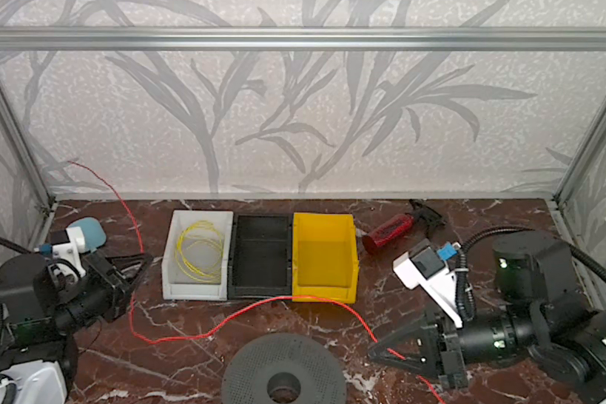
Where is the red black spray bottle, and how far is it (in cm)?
(383, 231), 112.7 cm
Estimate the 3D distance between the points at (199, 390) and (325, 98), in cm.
61.3
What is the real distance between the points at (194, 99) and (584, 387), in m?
0.852
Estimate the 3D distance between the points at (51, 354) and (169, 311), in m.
0.425
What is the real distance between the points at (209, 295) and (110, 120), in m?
0.421
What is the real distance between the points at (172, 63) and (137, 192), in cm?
36.0
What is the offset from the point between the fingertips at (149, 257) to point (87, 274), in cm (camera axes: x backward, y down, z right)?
7.6, 2.2, -6.6
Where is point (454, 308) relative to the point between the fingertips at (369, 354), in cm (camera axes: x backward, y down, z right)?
5.8, -5.9, 7.9
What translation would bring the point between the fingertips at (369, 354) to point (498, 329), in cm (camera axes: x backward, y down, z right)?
5.8, -3.7, 12.4
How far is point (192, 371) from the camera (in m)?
0.965
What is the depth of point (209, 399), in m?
0.934
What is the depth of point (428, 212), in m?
1.186
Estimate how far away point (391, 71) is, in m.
1.044
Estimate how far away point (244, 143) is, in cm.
117.4
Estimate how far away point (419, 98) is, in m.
1.093
